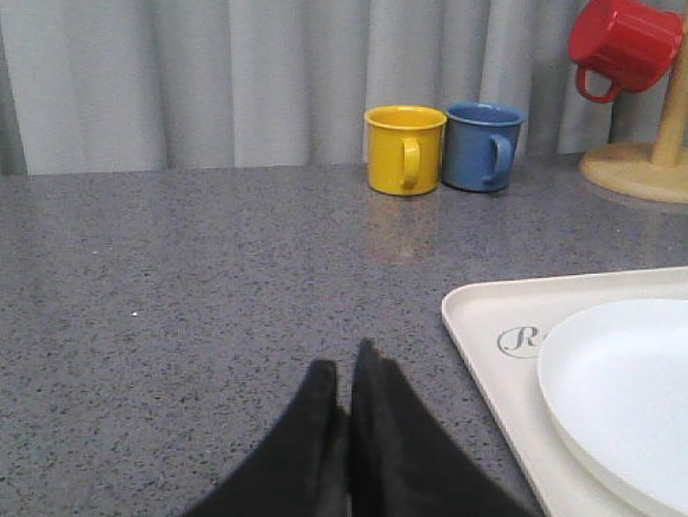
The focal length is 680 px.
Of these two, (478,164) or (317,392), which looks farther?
(478,164)

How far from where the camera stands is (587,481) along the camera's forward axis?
311 mm

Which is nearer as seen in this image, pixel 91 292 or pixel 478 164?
pixel 91 292

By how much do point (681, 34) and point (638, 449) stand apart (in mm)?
414

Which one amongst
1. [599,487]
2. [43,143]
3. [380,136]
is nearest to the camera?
[599,487]

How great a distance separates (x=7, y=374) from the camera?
0.39 metres

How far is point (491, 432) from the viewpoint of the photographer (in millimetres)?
341

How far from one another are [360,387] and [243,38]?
58.9 centimetres

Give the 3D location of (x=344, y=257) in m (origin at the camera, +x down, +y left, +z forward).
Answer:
(-0.001, 0.000, 0.517)

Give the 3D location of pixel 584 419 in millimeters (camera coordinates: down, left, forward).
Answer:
(81, -122, 346)

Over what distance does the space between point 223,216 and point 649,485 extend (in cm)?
39.8

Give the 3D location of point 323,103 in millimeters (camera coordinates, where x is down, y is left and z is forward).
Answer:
(-160, 21, 703)

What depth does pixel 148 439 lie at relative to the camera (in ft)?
1.10

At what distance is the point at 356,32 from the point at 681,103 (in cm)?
31.8

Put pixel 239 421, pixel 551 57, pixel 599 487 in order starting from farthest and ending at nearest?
1. pixel 551 57
2. pixel 239 421
3. pixel 599 487

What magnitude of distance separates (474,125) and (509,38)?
0.428ft

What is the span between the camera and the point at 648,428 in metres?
0.34

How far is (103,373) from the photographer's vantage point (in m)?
0.39

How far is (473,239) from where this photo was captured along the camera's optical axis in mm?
549

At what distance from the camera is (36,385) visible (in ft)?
1.23

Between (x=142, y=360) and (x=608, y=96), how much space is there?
1.573 feet

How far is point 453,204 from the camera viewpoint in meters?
0.62

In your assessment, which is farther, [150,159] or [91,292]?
[150,159]
